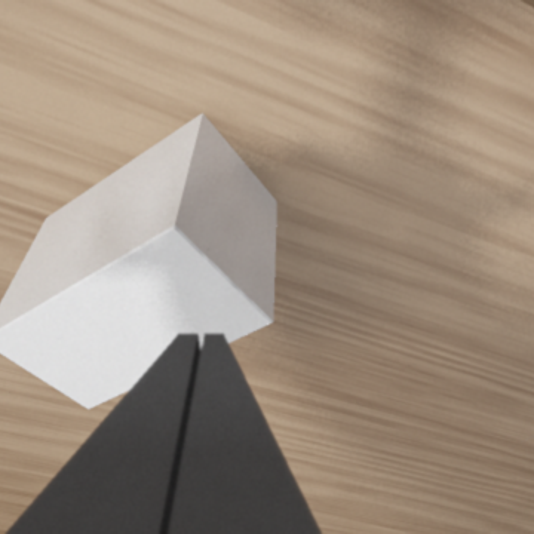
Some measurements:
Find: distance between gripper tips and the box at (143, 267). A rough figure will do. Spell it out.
twelve centimetres
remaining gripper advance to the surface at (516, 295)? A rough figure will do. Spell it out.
eighteen centimetres
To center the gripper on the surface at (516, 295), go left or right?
right
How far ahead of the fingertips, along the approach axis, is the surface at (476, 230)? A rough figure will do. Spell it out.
eighteen centimetres
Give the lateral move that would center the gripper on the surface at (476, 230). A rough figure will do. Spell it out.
right eleven centimetres
